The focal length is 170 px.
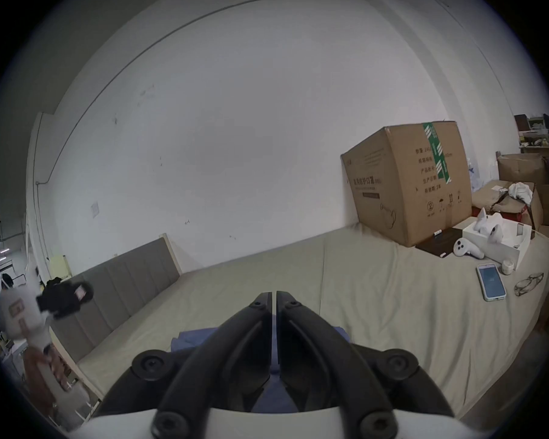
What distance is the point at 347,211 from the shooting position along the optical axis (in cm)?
117.8

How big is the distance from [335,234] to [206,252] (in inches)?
38.67

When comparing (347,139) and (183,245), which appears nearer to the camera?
(347,139)

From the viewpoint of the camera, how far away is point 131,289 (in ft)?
2.51

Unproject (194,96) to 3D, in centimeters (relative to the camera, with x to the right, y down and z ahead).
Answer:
(-67.0, -104.5, 110.6)

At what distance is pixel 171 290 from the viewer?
95.8cm

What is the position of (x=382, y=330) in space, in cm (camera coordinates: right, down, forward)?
(24.9, 25.2, 28.7)

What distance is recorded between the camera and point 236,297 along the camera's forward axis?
678mm

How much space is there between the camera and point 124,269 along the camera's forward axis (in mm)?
766

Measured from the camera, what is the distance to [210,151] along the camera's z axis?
3.855 feet

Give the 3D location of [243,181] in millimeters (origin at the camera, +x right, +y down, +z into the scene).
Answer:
(-222, -270, 1196)

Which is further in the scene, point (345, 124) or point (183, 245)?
point (183, 245)

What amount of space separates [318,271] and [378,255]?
0.27m

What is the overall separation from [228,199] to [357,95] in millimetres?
1304

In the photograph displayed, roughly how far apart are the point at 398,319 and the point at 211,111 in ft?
5.18

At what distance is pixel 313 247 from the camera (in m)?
0.99

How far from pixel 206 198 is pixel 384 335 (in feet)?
4.24

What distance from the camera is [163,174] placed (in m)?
1.23

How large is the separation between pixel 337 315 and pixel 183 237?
1.29m

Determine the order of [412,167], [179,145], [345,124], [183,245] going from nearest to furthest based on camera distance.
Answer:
[412,167] < [345,124] < [179,145] < [183,245]

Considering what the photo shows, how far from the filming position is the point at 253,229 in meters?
1.24

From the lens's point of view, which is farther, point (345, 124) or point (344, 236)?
point (345, 124)

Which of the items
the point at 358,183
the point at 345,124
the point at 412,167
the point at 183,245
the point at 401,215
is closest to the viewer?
the point at 412,167
